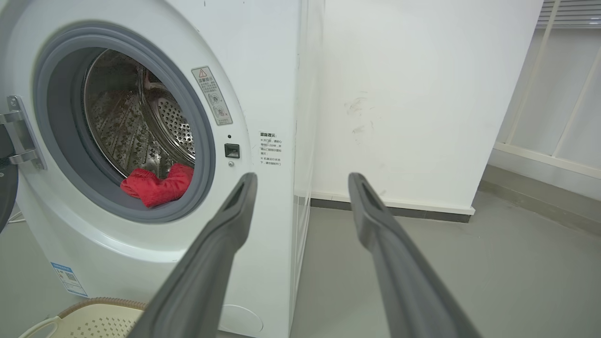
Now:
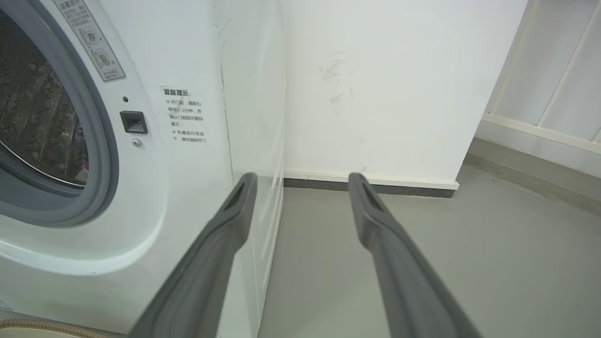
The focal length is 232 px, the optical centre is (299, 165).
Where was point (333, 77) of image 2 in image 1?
[356, 111]
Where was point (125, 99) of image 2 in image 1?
[229, 136]
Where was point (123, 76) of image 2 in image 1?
[231, 122]
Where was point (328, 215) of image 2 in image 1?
[350, 233]
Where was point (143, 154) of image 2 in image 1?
[233, 171]
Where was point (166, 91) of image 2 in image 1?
[261, 133]
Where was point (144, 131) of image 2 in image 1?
[238, 156]
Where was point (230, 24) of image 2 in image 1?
[301, 94]
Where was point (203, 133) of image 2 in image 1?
[279, 159]
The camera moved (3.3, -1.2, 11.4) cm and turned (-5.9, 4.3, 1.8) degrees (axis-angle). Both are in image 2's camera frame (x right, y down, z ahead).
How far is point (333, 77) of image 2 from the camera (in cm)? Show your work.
In image 1: (356, 111)
Lens distortion: small
Corrected for the turn = (356, 111) rotated by (5.9, -4.3, -1.8) degrees = (337, 85)
Parallax in y = 85 - 77 = 8 px, too small to triangulate
Estimated depth ~ 75.6 cm
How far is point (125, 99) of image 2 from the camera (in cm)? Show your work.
In image 1: (229, 136)
Lens distortion: small
Corrected for the turn = (229, 136) rotated by (5.9, -4.3, -1.8) degrees = (207, 113)
Parallax in x = 207 - 125 = 82 px
Pixels from centre = 207 - 299 = -92 px
Depth = (focal length * move right - pixels from centre * move ahead) / parallax = (232 * 3.3 - (-92) * 11.4) / 82 = (765.6 - (-1048.8)) / 82 = 1814.4 / 82 = 22.1 cm
